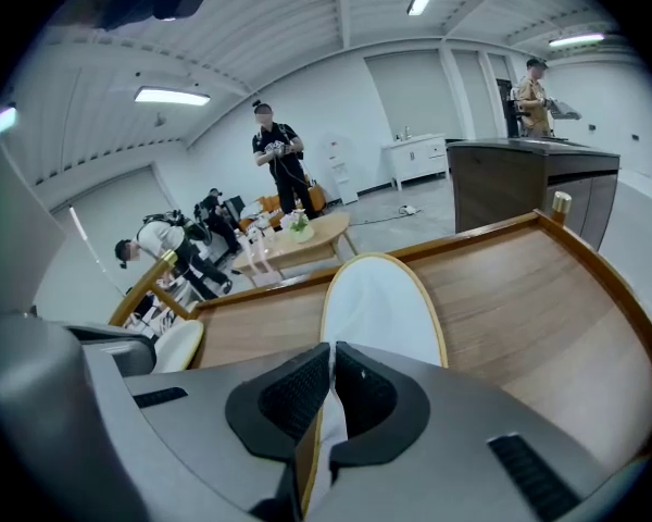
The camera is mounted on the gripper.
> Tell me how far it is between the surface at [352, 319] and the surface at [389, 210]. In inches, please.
Around 85.5 inches.
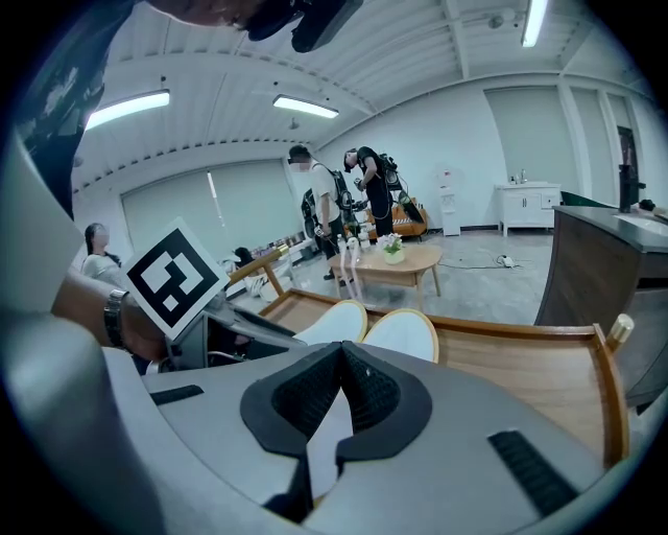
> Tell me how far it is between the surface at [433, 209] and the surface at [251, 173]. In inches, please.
Around 151.9 inches.
